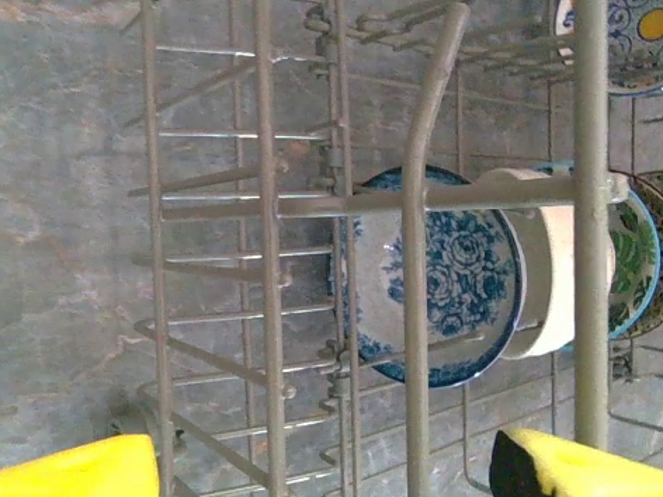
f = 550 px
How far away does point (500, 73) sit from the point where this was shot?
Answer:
Looks like 45.7 cm.
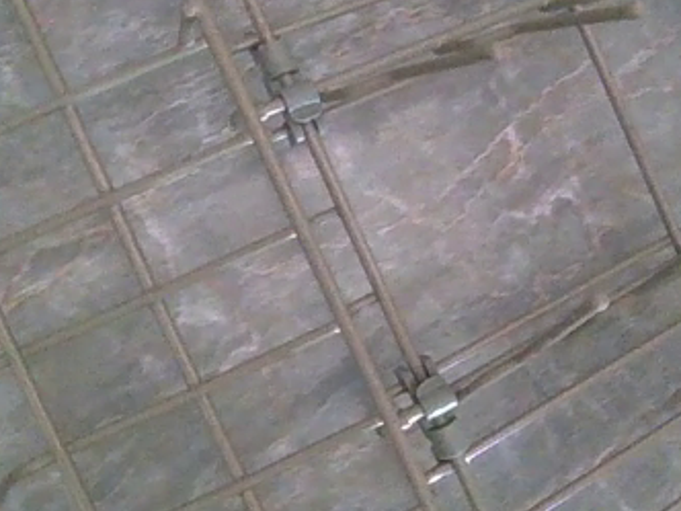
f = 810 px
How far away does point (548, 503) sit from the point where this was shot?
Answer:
Looks like 29.8 cm.
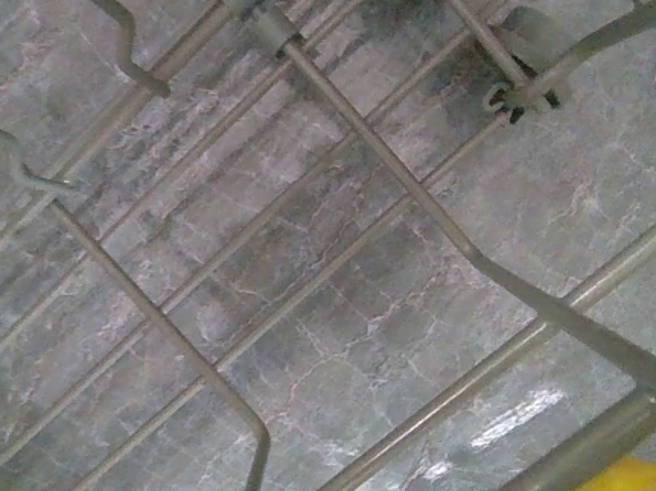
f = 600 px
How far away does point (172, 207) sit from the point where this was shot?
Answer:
Looks like 21.9 cm.
